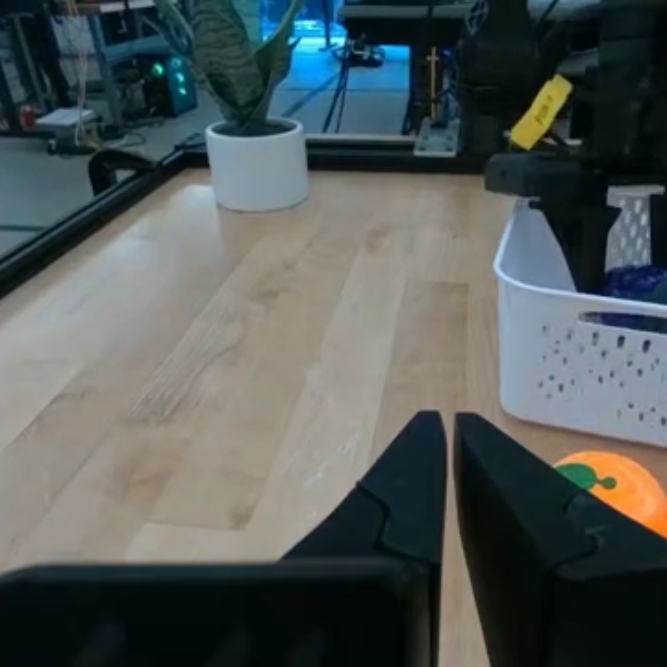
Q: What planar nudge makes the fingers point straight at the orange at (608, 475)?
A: right: 7.1 cm; down: 7.3 cm
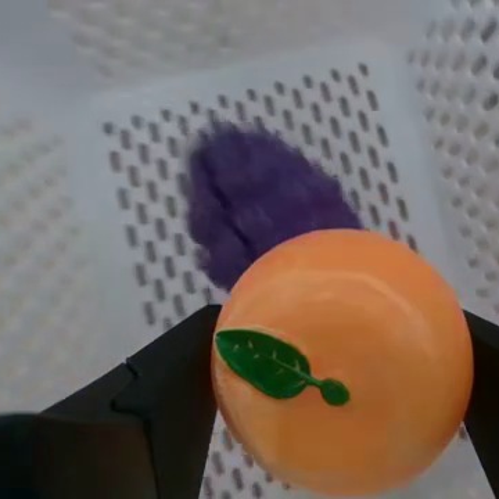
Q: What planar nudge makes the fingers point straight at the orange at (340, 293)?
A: left: 0.3 cm; up: 2.3 cm
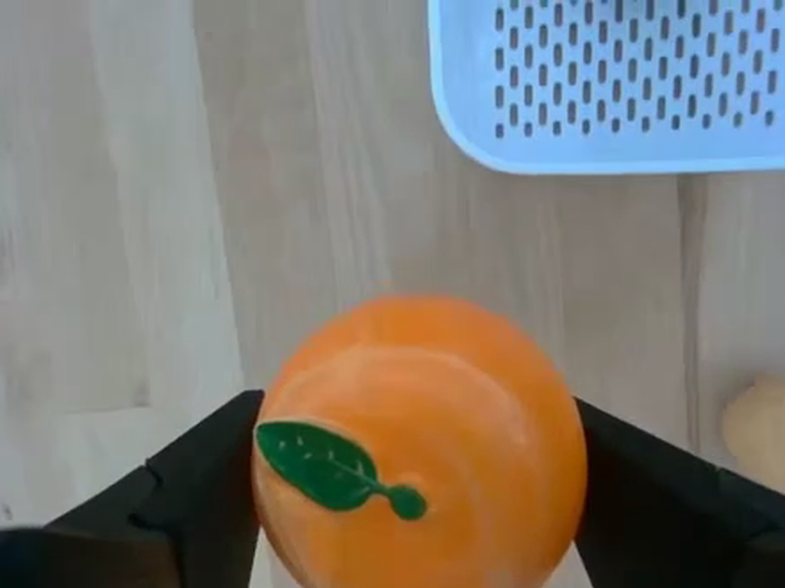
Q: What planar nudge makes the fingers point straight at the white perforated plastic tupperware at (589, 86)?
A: right: 7.6 cm; up: 6.7 cm
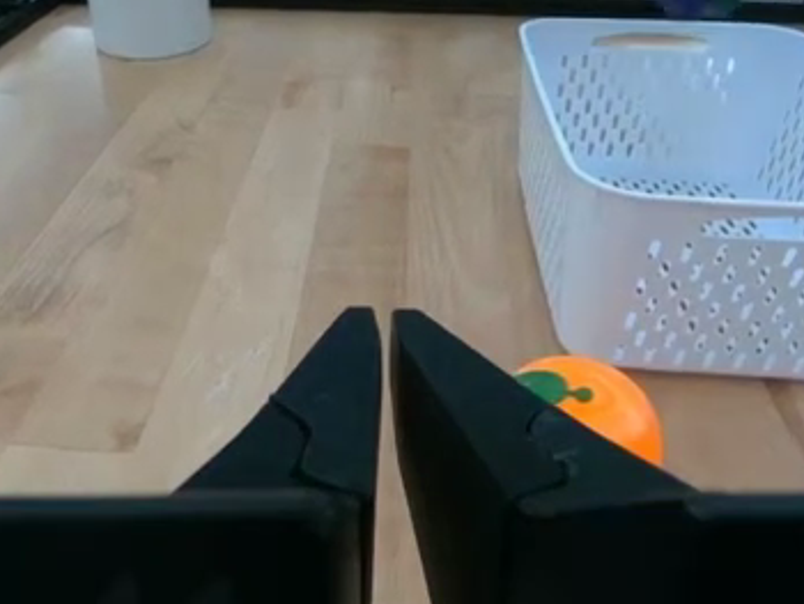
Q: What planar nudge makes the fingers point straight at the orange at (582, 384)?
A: right: 7.1 cm; down: 7.2 cm
